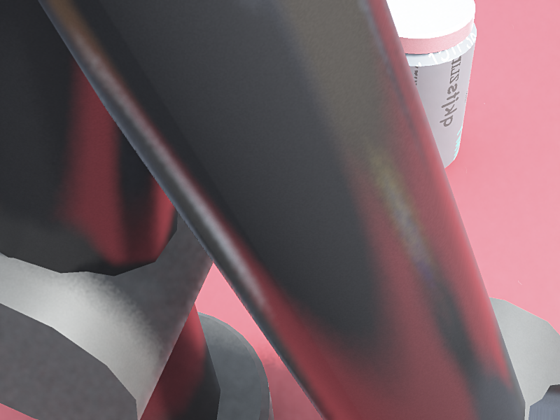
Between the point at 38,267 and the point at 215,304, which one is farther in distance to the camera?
the point at 215,304

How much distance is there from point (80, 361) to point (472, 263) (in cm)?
12.6

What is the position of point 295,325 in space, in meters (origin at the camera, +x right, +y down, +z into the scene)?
(0.004, 0.031, 0.190)

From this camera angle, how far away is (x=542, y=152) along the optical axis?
51.7 centimetres

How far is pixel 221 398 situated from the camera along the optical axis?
0.366 metres

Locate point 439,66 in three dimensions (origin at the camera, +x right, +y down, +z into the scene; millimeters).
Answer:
(99, -88, 431)

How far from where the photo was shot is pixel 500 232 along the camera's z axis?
0.470 metres

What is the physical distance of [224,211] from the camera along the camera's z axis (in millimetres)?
163

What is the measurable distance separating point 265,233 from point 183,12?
5.8 cm

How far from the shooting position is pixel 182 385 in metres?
0.309

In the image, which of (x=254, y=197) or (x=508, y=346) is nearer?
(x=254, y=197)

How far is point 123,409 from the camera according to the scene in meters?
0.241

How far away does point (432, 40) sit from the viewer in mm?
419

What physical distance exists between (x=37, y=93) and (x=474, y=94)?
464 millimetres

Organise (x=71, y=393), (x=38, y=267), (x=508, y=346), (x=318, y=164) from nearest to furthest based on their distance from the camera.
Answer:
(x=318, y=164), (x=38, y=267), (x=71, y=393), (x=508, y=346)

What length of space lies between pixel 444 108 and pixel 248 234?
0.322m

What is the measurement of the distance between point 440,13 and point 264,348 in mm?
232

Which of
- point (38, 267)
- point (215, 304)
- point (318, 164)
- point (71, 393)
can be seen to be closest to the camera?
point (318, 164)

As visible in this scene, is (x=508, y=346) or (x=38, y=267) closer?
(x=38, y=267)

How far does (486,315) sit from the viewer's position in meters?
0.223

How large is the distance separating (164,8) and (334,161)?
0.165 feet

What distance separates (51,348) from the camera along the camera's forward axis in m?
0.220

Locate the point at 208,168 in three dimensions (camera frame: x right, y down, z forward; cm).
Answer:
(-1.6, -0.9, 15.3)
